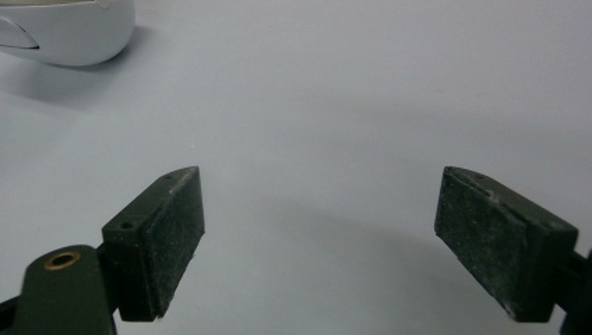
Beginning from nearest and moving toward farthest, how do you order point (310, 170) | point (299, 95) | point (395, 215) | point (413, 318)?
point (413, 318)
point (395, 215)
point (310, 170)
point (299, 95)

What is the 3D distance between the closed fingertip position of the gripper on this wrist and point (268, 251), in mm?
41

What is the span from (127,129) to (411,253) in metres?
0.18

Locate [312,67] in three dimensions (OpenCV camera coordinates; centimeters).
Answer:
(1.0, -6.0, 18.4)

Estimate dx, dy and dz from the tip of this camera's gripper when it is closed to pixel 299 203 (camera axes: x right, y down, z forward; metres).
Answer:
(-0.007, 0.010, 0.028)

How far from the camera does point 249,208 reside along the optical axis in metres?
0.14

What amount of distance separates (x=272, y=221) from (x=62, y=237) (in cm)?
11.7

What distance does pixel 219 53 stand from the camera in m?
0.21

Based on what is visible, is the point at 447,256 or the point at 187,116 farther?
the point at 187,116

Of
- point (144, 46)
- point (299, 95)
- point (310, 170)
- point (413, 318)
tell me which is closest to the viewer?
point (413, 318)

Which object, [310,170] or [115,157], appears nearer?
[310,170]

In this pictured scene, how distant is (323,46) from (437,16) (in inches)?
2.80

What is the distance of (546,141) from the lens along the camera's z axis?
0.426 ft

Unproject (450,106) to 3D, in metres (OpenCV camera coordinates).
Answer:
(0.076, -0.030, 0.149)

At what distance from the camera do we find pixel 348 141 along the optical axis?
0.15m

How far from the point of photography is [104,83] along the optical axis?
0.23 meters

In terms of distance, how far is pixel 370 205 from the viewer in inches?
5.21

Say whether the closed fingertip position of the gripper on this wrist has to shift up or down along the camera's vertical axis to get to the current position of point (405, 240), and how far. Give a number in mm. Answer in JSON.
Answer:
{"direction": "down", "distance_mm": 23}

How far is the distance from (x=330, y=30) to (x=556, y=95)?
128mm

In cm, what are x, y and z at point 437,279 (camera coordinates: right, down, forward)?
(5.3, 4.2, 11.2)

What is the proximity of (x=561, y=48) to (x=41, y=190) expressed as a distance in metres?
0.30

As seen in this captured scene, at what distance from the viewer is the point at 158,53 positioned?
232 millimetres

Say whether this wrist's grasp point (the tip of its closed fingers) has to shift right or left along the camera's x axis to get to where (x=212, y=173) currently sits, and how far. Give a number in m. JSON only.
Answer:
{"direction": "left", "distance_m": 0.052}

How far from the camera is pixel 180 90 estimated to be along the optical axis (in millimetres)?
202

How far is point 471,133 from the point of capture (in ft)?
0.46

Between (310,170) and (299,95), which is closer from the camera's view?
(310,170)

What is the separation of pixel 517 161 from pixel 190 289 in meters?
0.15
